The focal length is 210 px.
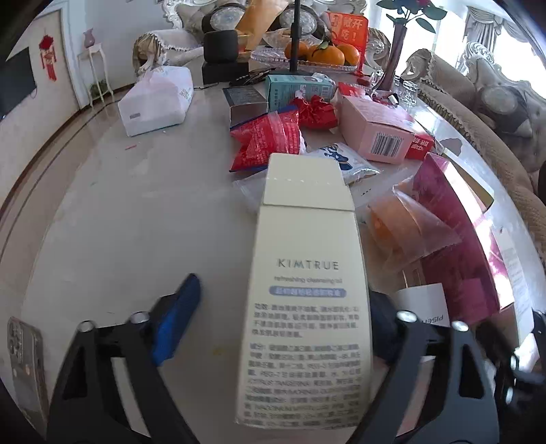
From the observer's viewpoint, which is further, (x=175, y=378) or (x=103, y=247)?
(x=103, y=247)

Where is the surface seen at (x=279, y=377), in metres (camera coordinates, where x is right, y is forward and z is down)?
(0.002, 0.052, 0.049)

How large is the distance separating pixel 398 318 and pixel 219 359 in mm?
90

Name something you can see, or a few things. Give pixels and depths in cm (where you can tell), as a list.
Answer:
- tall cream KIMTRUE box (307,290): 7.2 cm
- tissue pack (157,99): 20.8 cm
- phone (26,359)
- fruit dish (317,55): 35.1 cm
- pink box (372,130): 16.9 cm
- red snack bag (270,140): 16.4 cm

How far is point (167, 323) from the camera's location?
0.072 metres

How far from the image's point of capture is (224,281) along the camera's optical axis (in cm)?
12.1

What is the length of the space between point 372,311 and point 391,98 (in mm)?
322

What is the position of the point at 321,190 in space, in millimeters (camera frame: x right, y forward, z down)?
(25, 105, -16)

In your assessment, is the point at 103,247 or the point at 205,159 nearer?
the point at 103,247

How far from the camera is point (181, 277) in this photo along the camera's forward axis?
12.1 cm

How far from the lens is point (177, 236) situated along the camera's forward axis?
0.455ft

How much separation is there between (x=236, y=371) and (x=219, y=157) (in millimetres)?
180

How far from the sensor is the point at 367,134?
17.4 centimetres

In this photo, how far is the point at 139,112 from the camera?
0.684 feet

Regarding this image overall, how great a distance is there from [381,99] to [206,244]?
1.046ft

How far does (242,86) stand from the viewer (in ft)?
0.732

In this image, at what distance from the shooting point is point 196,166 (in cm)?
18.6
